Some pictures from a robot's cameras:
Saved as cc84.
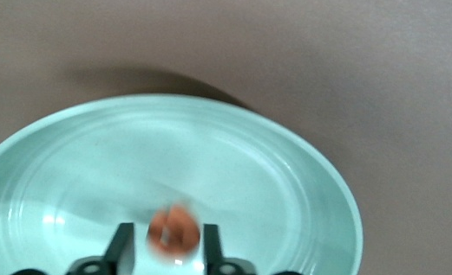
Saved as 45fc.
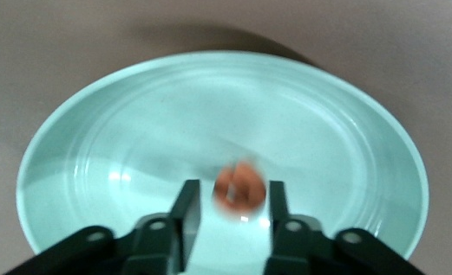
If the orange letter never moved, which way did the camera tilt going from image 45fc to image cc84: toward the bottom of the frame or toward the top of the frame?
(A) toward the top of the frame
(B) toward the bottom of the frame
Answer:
(A)
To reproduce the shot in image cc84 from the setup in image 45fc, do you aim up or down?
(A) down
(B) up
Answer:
(B)
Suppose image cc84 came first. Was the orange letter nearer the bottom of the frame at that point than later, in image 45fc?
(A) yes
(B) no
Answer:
(A)
